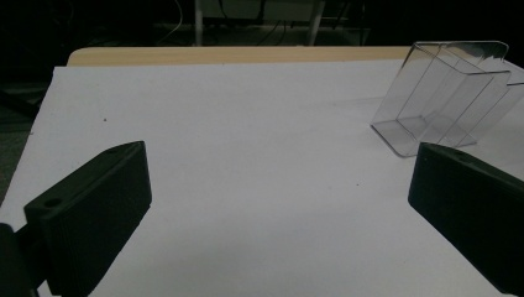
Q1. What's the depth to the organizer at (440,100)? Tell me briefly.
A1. Roughly 23.8 centimeters from the viewpoint.

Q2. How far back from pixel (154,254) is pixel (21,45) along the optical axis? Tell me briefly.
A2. By about 92.0 centimeters.

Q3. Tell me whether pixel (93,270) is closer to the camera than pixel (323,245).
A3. yes

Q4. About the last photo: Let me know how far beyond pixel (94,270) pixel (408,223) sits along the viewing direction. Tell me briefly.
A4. Estimated 16.5 centimeters.

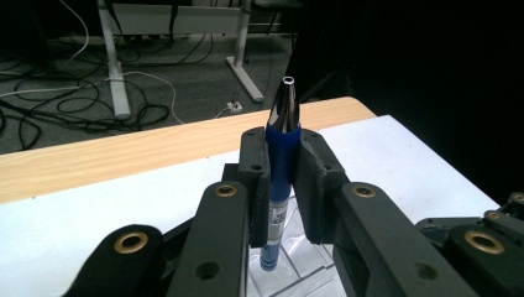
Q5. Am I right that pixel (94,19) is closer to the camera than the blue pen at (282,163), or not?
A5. no

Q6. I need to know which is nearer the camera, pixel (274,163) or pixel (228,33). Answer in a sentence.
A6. Pixel (274,163) is the nearer one.

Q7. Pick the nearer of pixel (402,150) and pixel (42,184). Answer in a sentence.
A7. The nearer one is pixel (42,184).

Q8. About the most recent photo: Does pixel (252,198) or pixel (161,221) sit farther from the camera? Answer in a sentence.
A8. Pixel (161,221) is farther.

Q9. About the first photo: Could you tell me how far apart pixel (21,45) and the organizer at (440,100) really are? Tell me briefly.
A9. About 149.0 centimeters.

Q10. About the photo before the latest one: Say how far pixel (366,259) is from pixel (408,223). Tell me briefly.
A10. approx 5.9 centimeters

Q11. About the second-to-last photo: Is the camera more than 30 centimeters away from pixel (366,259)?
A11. no

